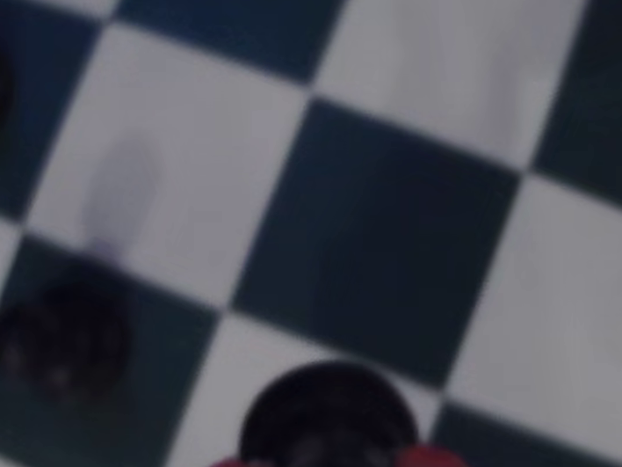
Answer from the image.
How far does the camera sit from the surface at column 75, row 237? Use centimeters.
17.0
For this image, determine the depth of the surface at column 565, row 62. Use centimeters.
16.7
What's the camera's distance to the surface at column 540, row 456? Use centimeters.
16.1
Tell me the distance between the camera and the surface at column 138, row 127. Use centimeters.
17.1
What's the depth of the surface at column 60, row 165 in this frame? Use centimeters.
17.1
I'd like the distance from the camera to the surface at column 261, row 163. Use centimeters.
16.9
